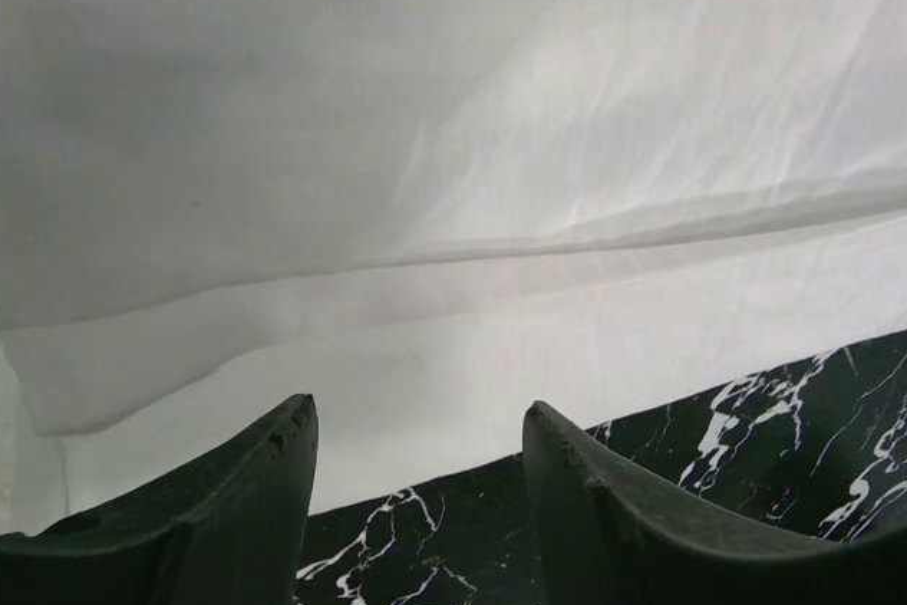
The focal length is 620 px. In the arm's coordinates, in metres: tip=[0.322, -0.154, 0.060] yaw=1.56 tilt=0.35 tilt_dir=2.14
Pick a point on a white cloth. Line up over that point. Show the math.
White cloth: pixel (431, 201)
Going straight down, the gripper lands at: (375, 303)
Gap right in the picture ≈ 0.017 m
Gap up in the picture ≈ 0.030 m
Picture right, in the arm's axes = (cos(yaw), sin(yaw)) = (cos(1.56), sin(1.56)) = (0.011, 1.000)
Picture up, in the arm's axes = (-sin(yaw), cos(yaw)) = (-1.000, 0.011)
Move = gap right × picture right + gap up × picture up = 0.017 × (0.011, 1.000) + 0.030 × (-1.000, 0.011) = (-0.030, 0.017) m
Goal = tip + move = (0.322, -0.154) + (-0.030, 0.017) = (0.292, -0.137) m
Length of the move = √((-0.030)² + 0.017²) = 0.034 m
Already lined up (within 0.02 m)? 0.034 ≥ 0.02, so no
